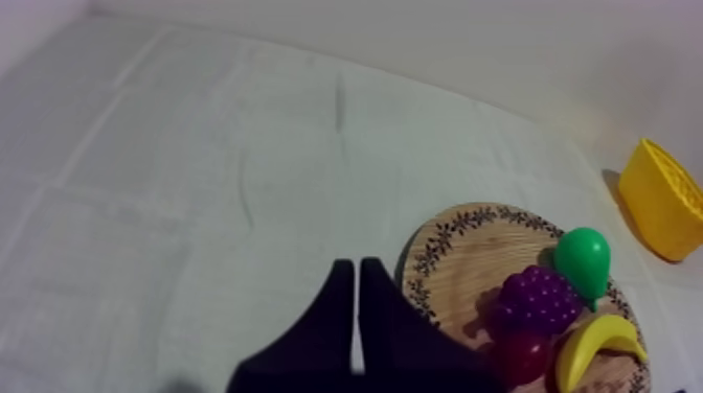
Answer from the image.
Give a pixel on a banana, and its distance along the optical axis in meters. It may not be in the frame, in which case answer 'unknown'. Answer: (x=596, y=348), 0.294 meters
Does pixel (x=689, y=118) appear deeper in the image than pixel (x=200, y=371)? Answer: Yep
